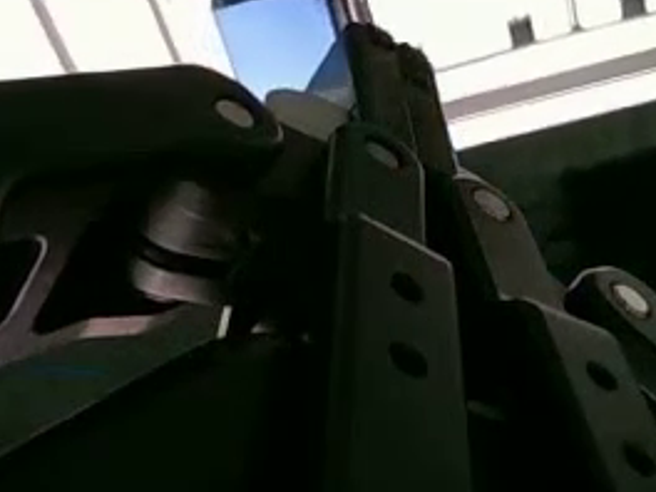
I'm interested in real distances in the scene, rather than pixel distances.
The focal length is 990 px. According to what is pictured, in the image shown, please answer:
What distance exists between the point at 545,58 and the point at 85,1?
16.6cm

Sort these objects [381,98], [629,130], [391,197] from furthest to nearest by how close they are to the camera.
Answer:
[629,130]
[381,98]
[391,197]

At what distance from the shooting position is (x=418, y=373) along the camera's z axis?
0.285 feet

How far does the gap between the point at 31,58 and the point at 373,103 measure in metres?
0.24

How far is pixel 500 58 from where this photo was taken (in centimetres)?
35.5

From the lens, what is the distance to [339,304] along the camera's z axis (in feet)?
0.29

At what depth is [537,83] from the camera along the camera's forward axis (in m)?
0.36

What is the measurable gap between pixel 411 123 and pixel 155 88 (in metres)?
0.04

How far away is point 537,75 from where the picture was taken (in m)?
0.36

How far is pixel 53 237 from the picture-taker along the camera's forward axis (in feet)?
0.33

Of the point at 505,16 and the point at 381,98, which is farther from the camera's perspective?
the point at 505,16

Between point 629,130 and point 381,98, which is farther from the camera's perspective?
point 629,130

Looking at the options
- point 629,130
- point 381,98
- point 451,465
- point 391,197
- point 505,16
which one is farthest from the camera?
point 629,130

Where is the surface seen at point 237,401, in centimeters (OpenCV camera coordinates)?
(-0.8, 1.3, 8.3)

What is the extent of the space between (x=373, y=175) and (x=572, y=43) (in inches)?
10.16

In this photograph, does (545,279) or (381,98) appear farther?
(381,98)

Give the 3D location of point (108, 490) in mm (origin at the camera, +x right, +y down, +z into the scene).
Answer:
(-16, 17, 71)

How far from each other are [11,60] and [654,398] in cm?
29.7

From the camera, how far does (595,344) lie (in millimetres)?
102

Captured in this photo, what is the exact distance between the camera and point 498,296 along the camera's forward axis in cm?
10.9

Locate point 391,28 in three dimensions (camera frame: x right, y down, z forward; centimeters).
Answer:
(2.3, -7.8, 34.8)

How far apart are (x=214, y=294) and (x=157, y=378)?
31 mm

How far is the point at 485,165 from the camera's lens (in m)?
1.34
